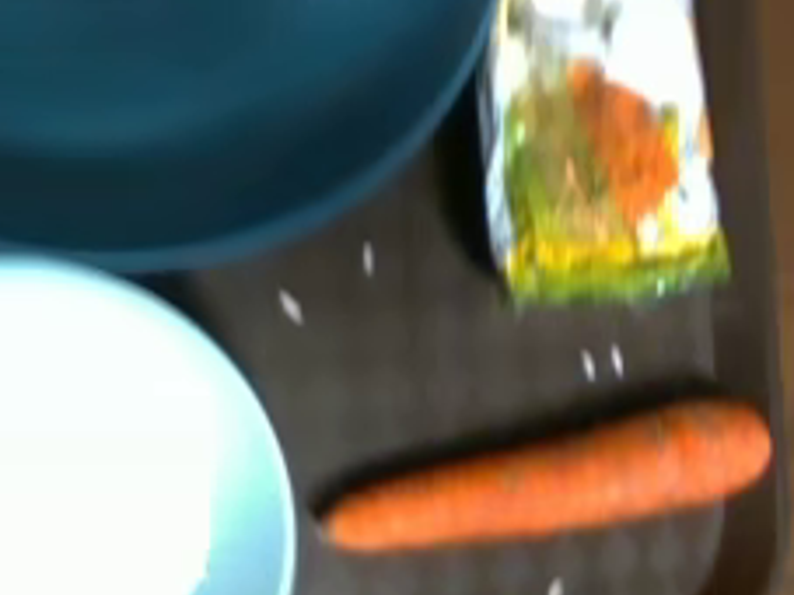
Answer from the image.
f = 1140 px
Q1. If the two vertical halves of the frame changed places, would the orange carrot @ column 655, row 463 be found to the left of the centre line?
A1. Yes.

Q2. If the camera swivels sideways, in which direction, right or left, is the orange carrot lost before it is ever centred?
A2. Left.

